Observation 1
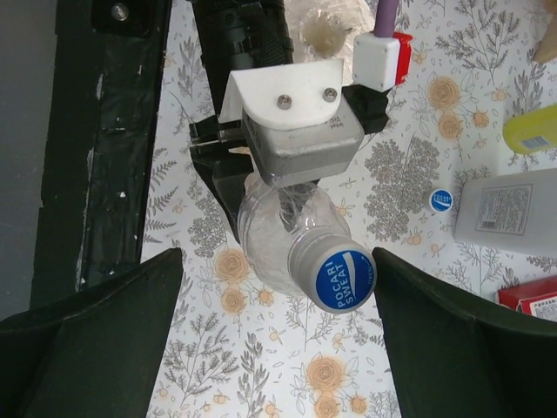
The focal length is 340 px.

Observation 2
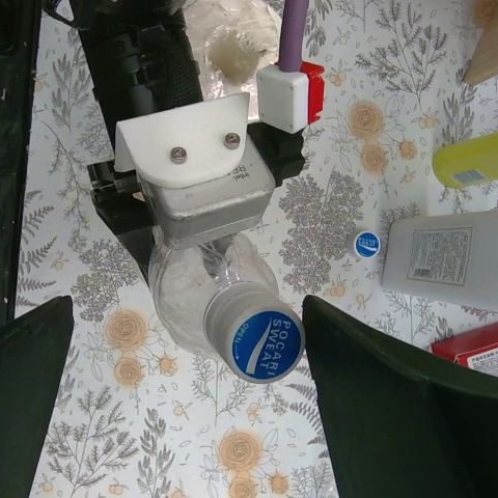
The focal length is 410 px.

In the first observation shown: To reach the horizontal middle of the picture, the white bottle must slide left.
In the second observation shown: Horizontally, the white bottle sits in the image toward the right.
